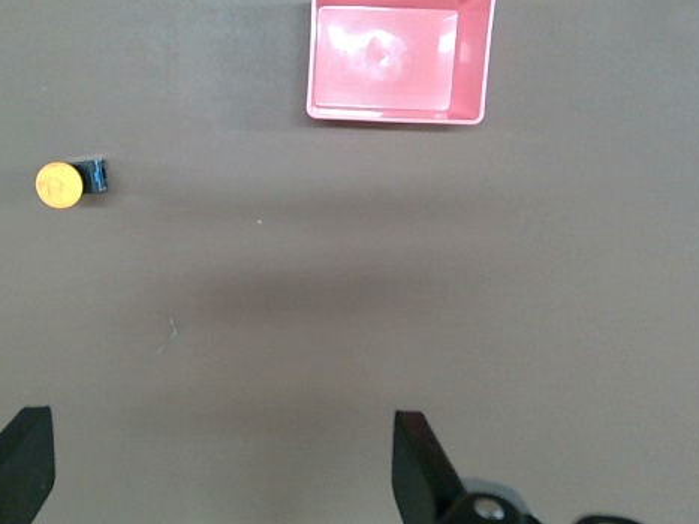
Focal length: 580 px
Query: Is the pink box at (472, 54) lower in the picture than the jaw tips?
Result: no
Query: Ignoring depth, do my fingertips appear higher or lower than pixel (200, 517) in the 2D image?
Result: higher
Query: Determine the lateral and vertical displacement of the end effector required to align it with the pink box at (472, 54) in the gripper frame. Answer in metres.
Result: right: 0.187 m and up: 0.156 m
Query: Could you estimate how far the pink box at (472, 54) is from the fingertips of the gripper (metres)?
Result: 0.419 m
